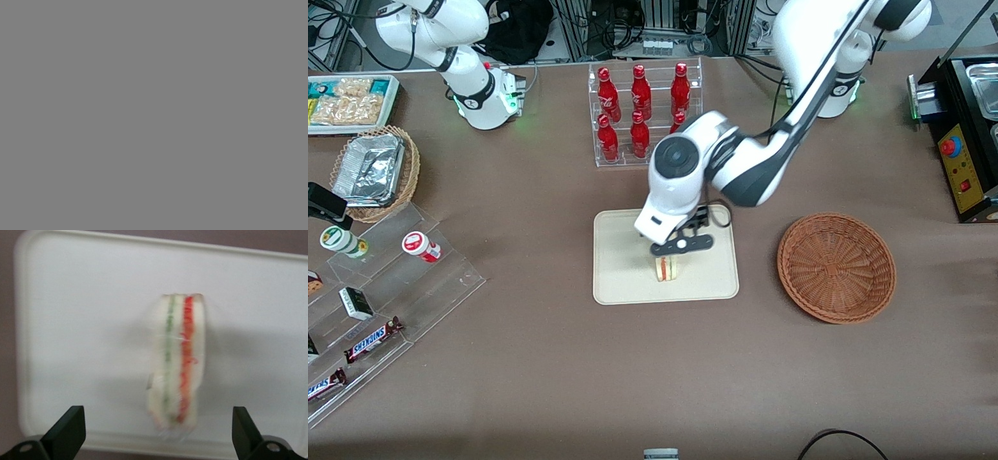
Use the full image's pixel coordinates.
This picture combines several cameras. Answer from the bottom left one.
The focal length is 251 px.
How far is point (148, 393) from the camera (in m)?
0.285
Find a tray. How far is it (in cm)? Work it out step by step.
Position in the image: (81, 301)
Edge pixels: (163, 455), (186, 242)
Size in the image = √((186 − 163)² + (455 − 242)²) = 214 px
Actual size ≈ 27.5 cm
Distance = focal length × actual size ÷ size in the image = 251 × 27.5 ÷ 214 = 32.3 cm
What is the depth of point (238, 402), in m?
0.322
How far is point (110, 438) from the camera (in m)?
0.331
